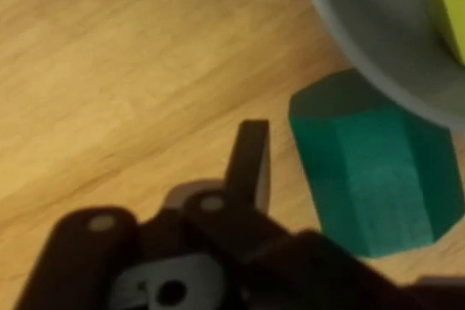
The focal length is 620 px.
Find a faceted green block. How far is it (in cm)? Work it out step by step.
Position in the image: (377, 152)
Opposite edges: (308, 181), (450, 138)
Apparent size = √((450 - 308)² + (181 - 138)²) = 148 px
Physical size ≈ 3.7 cm
Distance = focal length × physical size / apparent size = 620 × 3.7 / 148 = 15.5 cm
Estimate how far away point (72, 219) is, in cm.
10.8
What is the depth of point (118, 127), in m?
0.176
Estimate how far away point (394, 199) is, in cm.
14.4
